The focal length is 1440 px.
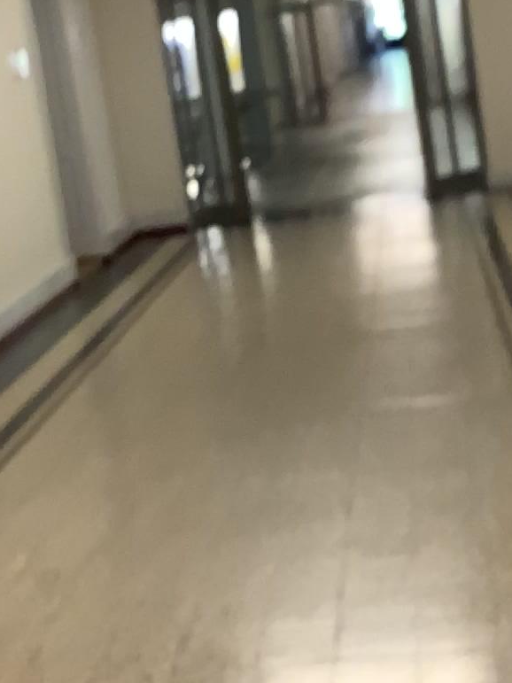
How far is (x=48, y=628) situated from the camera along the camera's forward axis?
3.98m

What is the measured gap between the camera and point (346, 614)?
149 inches

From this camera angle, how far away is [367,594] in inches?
153

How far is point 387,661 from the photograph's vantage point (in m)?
3.49
